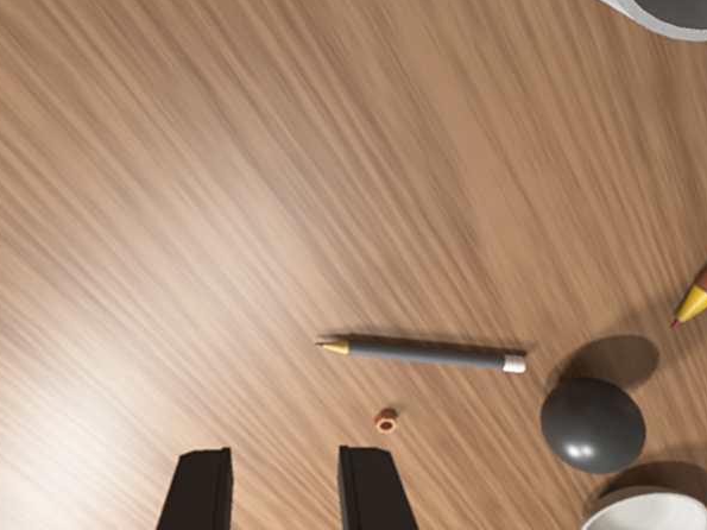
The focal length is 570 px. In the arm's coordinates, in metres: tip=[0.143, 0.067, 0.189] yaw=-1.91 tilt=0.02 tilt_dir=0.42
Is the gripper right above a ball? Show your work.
Ball: pixel (593, 426)
Going straight down, the gripper lands at: (283, 110)
Offset right in the picture ≈ 0.173 m
Offset up in the picture ≈ -0.171 m
Picture right, in the arm's axes = (cos(yaw), sin(yaw)) = (cos(-1.91), sin(-1.91)) = (-0.333, -0.943)
Picture up, in the arm's axes = (-sin(yaw), cos(yaw)) = (0.943, -0.333)
Move = offset right · picture right + offset up · picture up = 0.173 · (-0.333, -0.943) + (-0.171) · (0.943, -0.333) = (-0.219, -0.106) m
Target = tip + move = (0.143, 0.067) + (-0.219, -0.106) = (-0.076, -0.039) m
Length of the move = √((-0.219)² + (-0.106)²) = 0.243 m
Lined up (within 0.02 m)? 0.243 ≥ 0.02, so no
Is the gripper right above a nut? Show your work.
Nut: pixel (386, 426)
Going straight down, the gripper lands at: (283, 110)
Offset right in the picture ≈ 0.066 m
Offset up in the picture ≈ -0.218 m
Picture right, in the arm's axes = (cos(yaw), sin(yaw)) = (cos(-1.91), sin(-1.91)) = (-0.333, -0.943)
Picture up, in the arm's axes = (-sin(yaw), cos(yaw)) = (0.943, -0.333)
Move = offset right · picture right + offset up · picture up = 0.066 · (-0.333, -0.943) + (-0.218) · (0.943, -0.333) = (-0.228, 0.010) m
Target = tip + move = (0.143, 0.067) + (-0.228, 0.010) = (-0.085, 0.077) m
Length of the move = √((-0.228)² + 0.010²) = 0.228 m
Lined up (within 0.02 m)? 0.228 ≥ 0.02, so no
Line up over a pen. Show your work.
Pen: pixel (427, 354)
Going straight down, the gripper lands at: (283, 110)
Offset right in the picture ≈ 0.085 m
Offset up in the picture ≈ -0.151 m
Picture right, in the arm's axes = (cos(yaw), sin(yaw)) = (cos(-1.91), sin(-1.91)) = (-0.333, -0.943)
Picture up, in the arm's axes = (-sin(yaw), cos(yaw)) = (0.943, -0.333)
Move = offset right · picture right + offset up · picture up = 0.085 · (-0.333, -0.943) + (-0.151) · (0.943, -0.333) = (-0.171, -0.030) m
Target = tip + move = (0.143, 0.067) + (-0.171, -0.030) = (-0.028, 0.037) m
Length of the move = √((-0.171)² + (-0.030)²) = 0.174 m
Lined up before moving (within 0.02 m)? 0.174 ≥ 0.02, so no
